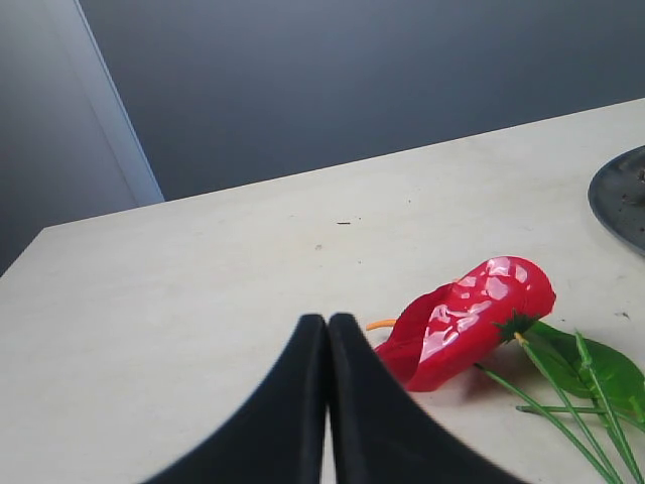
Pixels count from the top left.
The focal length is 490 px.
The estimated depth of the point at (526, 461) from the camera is 11 inches.
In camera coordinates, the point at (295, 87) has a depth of 39 inches.
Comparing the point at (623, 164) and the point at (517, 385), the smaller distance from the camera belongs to the point at (517, 385).
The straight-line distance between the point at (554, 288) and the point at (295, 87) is 28 inches.
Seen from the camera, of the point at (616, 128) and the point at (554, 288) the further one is the point at (616, 128).
